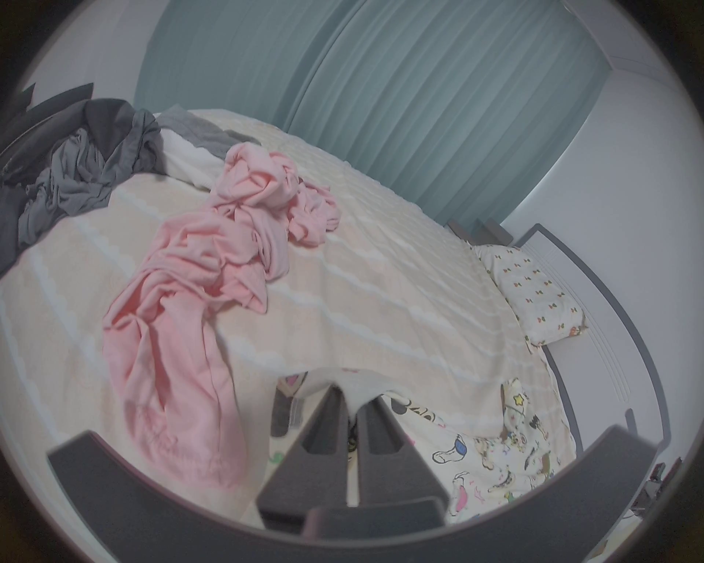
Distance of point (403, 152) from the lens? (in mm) 1009 millimeters, roughly.
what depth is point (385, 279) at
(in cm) 30.6 centimeters or so.
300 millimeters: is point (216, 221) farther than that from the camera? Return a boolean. False
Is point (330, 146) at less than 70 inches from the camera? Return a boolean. True
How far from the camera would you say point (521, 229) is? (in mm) That's 1038 millimeters.
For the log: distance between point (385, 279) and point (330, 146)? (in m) It comes to 1.098 meters.
